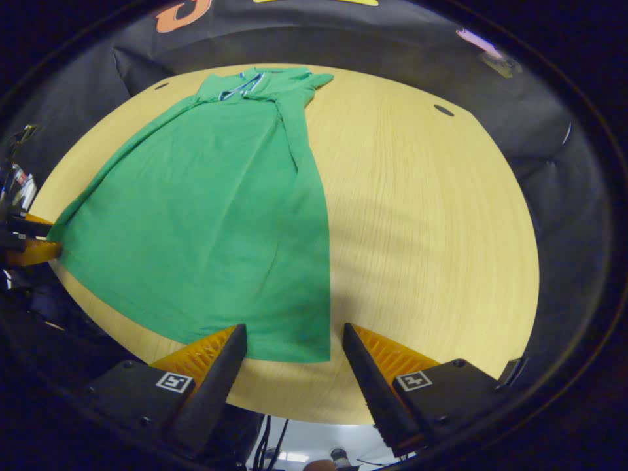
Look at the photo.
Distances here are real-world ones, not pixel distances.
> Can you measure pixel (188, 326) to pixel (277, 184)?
6.3 in
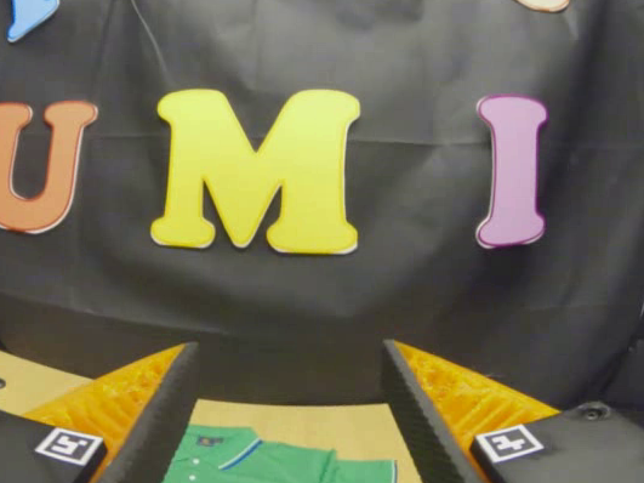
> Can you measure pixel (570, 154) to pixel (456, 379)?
29.3 in
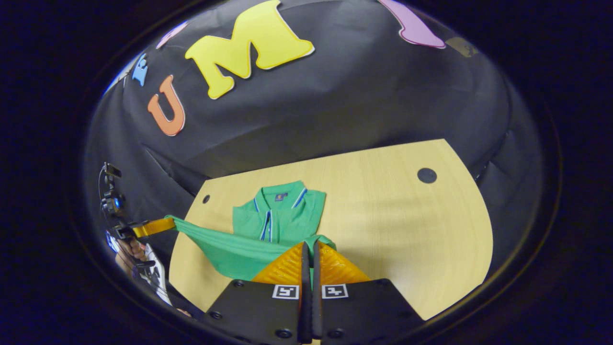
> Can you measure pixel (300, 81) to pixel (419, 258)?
19.8 in
